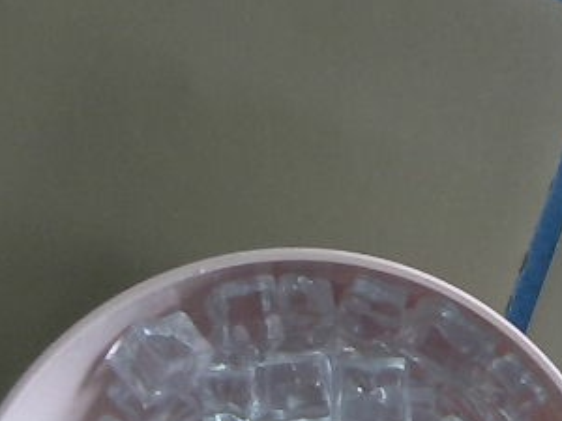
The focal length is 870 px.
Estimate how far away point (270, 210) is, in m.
0.352
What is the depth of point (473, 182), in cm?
35.4
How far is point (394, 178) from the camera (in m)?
0.353
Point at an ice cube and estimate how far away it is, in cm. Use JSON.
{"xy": [160, 354], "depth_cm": 29.2}
